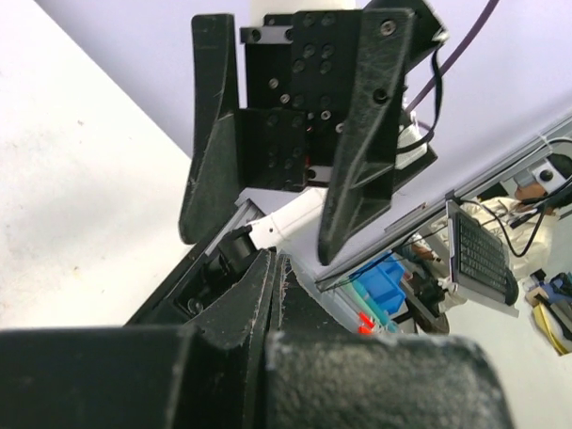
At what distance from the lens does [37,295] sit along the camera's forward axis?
1.557ft

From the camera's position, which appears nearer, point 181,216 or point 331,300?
point 181,216

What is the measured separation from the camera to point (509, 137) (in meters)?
0.733

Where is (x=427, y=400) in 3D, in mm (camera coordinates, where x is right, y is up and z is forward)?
(12, -15, 30)

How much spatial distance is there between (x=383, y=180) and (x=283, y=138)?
63mm

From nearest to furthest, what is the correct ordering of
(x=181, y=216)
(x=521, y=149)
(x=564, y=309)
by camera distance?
(x=181, y=216) → (x=521, y=149) → (x=564, y=309)

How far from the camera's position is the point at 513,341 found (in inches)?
94.58

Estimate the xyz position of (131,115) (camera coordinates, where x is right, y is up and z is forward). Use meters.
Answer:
(-0.344, 0.221, 0.823)

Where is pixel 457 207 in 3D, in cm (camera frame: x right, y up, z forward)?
(35.8, 1.5, 76.5)

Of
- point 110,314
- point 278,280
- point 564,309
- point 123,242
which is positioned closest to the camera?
point 278,280

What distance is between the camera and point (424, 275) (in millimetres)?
1586

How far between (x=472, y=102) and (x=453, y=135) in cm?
7.1

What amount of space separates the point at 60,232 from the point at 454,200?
740mm

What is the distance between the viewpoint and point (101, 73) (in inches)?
32.61

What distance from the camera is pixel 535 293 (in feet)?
8.509

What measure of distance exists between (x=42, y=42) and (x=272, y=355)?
944 millimetres

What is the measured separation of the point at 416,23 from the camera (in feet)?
0.776

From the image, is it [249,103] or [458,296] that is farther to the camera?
[458,296]

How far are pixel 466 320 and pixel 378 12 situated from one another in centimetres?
306.3

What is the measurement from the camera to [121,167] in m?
0.710

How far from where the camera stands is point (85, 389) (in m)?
0.031

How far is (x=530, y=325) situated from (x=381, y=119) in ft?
9.324

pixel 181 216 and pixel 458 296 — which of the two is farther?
pixel 458 296
